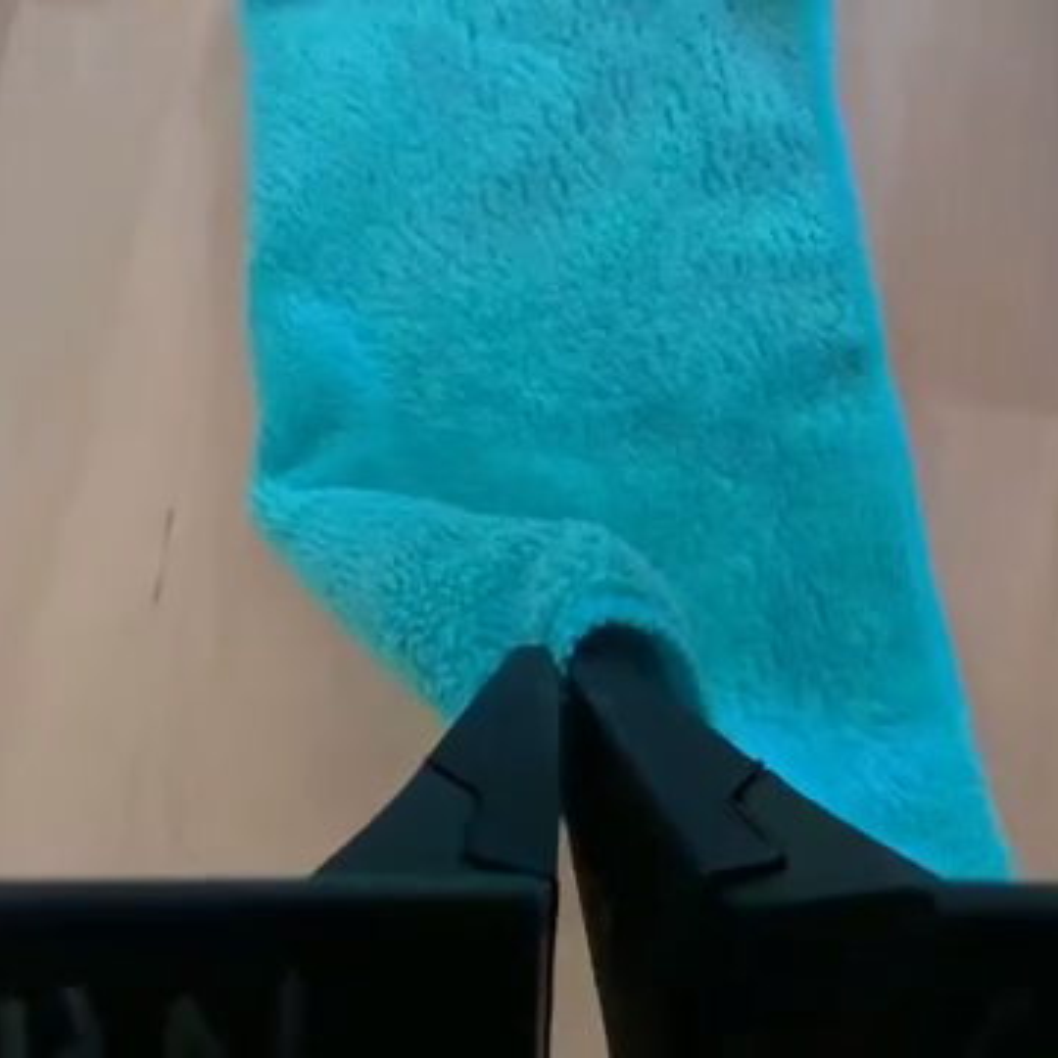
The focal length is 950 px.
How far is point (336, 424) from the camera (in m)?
0.22
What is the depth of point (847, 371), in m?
0.22
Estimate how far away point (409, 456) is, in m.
0.22
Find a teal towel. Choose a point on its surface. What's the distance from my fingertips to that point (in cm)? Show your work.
Where the fingertips would meet: pixel (561, 704), depth ~ 11.0 cm
Teal towel: pixel (586, 442), depth ~ 22.3 cm
Forward = object depth - fingertip depth = 22.3 - 11.0 = 11.3 cm
Right of the fingertips ~ 1.6 cm
Down from the fingertips ~ -4.1 cm
Distance = sqrt(forward**2 + right**2 + down**2) = sqrt(11.3**2 + 1.6**2 + (-4.1)**2) = 12.1 cm
